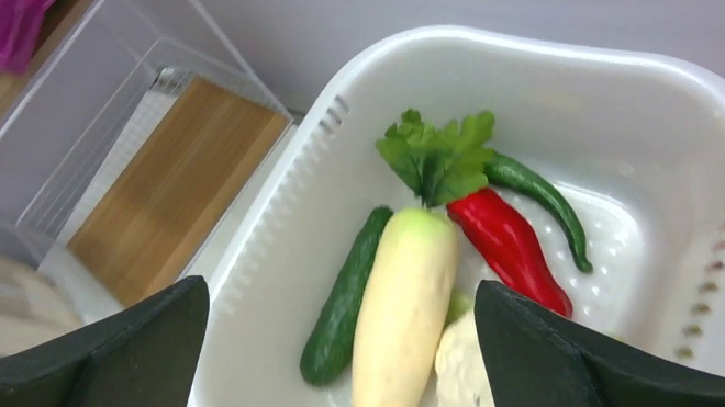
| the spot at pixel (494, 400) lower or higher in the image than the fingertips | lower |
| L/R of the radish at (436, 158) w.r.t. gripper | right |
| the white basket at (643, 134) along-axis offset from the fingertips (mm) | 172 |
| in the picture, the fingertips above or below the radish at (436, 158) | below |
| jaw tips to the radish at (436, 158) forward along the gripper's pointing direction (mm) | 220 |
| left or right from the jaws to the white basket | right |
